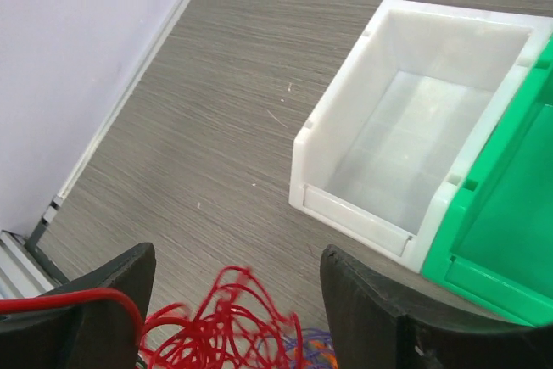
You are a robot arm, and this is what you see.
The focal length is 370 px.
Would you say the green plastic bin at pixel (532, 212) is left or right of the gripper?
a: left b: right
b

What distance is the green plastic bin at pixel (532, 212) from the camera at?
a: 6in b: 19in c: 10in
c

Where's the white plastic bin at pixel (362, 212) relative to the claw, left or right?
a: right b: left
a

